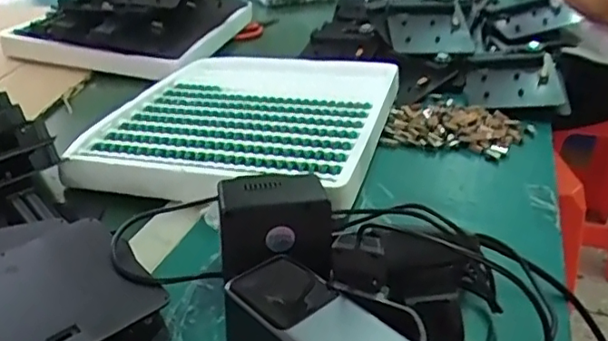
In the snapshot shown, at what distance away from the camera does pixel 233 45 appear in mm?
1053

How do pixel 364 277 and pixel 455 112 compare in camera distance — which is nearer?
pixel 364 277

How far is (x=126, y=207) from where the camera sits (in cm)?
53.5

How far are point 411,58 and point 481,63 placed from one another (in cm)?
10.3

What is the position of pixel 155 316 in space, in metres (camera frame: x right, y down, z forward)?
(-0.096, 0.094, 0.372)

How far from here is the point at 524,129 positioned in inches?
26.70

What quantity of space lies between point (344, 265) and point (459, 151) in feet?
1.047

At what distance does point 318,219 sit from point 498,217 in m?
0.218

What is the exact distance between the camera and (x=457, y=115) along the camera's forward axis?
0.679 meters

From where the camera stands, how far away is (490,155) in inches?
24.89

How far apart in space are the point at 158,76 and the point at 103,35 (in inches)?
4.07

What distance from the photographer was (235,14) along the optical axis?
1040 mm

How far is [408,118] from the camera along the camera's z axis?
0.701m

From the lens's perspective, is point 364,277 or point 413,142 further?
point 413,142

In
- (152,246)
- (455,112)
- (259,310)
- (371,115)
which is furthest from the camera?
(455,112)

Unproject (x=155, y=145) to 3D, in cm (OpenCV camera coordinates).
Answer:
(-14.8, -2.5, 57.5)

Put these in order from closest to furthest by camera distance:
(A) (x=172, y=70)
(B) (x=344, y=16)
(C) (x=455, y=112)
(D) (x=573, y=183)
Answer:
(C) (x=455, y=112) → (A) (x=172, y=70) → (B) (x=344, y=16) → (D) (x=573, y=183)

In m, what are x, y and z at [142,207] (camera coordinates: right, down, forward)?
(-0.149, 0.034, 0.531)

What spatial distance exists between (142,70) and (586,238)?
148.1 centimetres

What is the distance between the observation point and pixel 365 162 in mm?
551

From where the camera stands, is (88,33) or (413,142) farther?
(88,33)

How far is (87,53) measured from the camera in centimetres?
80.7

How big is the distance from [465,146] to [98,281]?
417 mm
